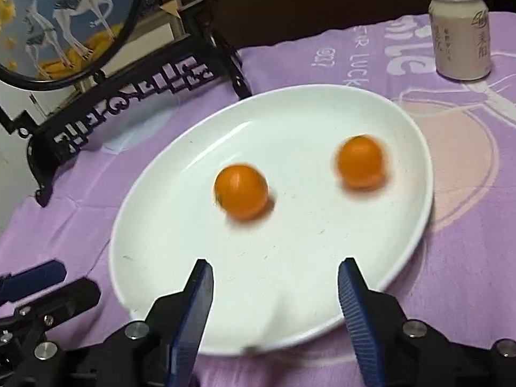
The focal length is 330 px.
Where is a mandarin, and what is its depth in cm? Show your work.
Position in the image: (239, 186)
Edges: (221, 170), (262, 211)
Size in the image = sqrt((262 - 221)^2 + (211 - 170)^2) = 58 px
Real size: about 4.2 cm
Depth = focal length * real size / size in the image = 330 * 4.2 / 58 = 23.9 cm
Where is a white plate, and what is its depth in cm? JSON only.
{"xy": [275, 265], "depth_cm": 21.5}
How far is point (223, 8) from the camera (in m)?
1.022
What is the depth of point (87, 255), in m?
0.300
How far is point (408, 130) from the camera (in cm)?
22.3
